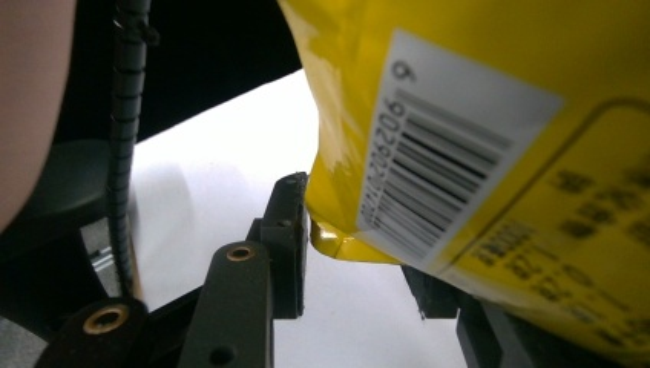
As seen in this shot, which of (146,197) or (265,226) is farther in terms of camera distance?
(146,197)

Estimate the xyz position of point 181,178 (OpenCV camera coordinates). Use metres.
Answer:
(-0.134, -0.005, 0.313)

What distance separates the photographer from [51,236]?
21.6 centimetres

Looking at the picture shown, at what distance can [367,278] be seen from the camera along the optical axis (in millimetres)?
212

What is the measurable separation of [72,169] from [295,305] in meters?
0.23

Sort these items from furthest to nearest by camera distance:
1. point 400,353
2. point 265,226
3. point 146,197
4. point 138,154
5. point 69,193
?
point 138,154, point 146,197, point 69,193, point 400,353, point 265,226

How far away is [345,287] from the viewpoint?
0.21 m

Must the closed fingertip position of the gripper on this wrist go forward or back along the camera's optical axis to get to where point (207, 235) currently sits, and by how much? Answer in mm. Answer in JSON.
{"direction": "forward", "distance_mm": 149}

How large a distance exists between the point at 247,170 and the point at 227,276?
0.24 m

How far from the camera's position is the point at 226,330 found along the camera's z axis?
0.177 ft

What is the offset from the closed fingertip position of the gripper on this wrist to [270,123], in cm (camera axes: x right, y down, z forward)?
(-6.4, -6.8, 23.0)

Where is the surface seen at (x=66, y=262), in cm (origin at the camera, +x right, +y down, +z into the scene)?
(-20.3, 6.3, 26.1)

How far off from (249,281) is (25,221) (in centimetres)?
22.1

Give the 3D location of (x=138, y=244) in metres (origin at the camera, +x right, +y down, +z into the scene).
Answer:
(-0.151, 0.050, 0.269)

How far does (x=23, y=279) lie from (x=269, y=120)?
23.6 centimetres

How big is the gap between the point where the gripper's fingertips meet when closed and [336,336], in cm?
11.5

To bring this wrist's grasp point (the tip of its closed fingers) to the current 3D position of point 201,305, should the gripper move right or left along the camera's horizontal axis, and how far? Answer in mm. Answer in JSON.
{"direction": "left", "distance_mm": 30}

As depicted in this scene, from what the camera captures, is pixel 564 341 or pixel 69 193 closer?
pixel 564 341

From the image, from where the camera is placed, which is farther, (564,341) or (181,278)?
(181,278)

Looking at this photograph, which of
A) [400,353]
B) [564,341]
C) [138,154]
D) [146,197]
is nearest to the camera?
[564,341]

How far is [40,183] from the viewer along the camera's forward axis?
0.23m

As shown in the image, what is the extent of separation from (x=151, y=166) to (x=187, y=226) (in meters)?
0.10

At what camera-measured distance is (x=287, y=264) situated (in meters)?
0.08

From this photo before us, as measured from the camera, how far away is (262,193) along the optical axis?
0.28 metres

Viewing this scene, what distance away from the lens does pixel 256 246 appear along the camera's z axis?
2.97 inches

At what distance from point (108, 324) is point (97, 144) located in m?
0.25

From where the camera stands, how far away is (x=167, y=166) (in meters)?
0.33
